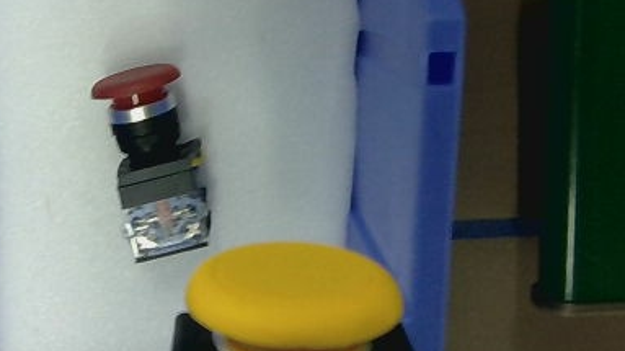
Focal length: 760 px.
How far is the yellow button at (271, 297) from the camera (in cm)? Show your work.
True size: about 4.1 cm
Endpoints: (186, 297), (400, 297)
Size in the image = 400 - 186 = 214 px
Depth = focal length * true size / size in the image = 760 * 4.1 / 214 = 14.6 cm
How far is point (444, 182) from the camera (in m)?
0.236
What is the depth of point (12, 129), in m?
0.342
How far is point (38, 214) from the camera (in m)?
0.348
